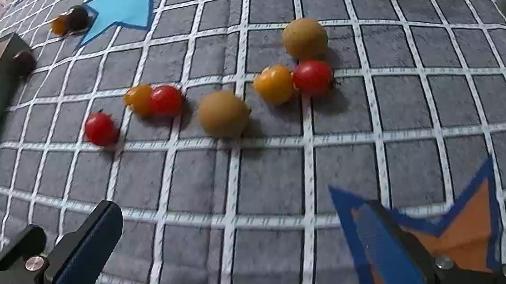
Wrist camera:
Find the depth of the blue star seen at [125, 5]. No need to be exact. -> Depth: 241 millimeters.
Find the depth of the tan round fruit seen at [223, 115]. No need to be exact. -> Depth: 141 millimeters.
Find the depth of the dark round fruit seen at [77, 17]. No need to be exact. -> Depth: 235 millimeters.
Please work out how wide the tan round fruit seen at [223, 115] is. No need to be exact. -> The tan round fruit seen at [223, 115]: about 27 millimeters.
